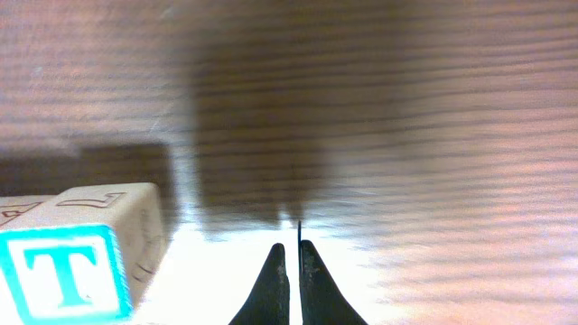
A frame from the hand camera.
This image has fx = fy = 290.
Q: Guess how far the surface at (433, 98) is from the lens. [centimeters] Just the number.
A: 9.5
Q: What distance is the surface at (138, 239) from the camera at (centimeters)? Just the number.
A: 8.5
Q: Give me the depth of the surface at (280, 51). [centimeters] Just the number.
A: 8.8
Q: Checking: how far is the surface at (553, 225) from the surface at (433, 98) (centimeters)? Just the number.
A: 7.3
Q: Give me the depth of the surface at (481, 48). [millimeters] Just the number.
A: 91
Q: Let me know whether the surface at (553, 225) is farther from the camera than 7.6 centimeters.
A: yep
